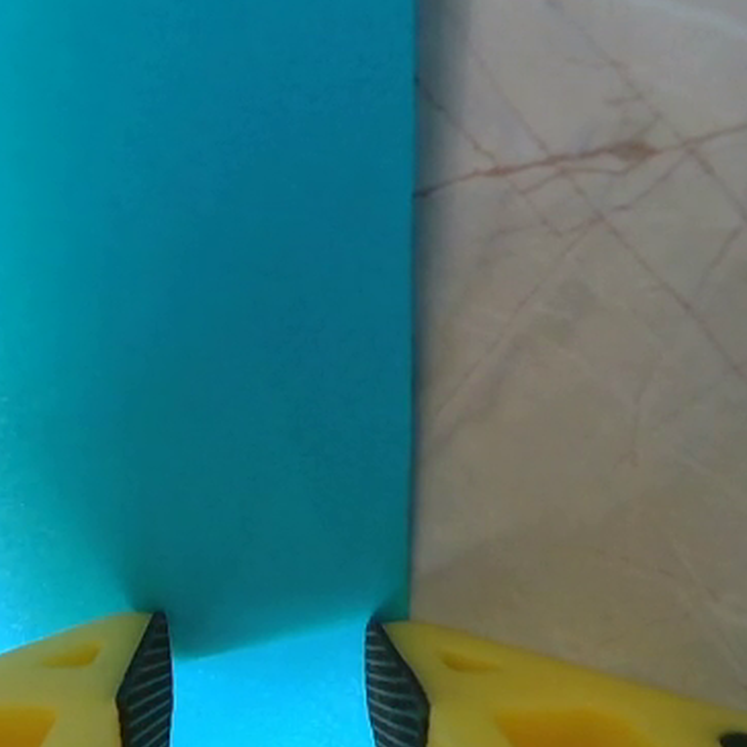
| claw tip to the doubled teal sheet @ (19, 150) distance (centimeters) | 6 |
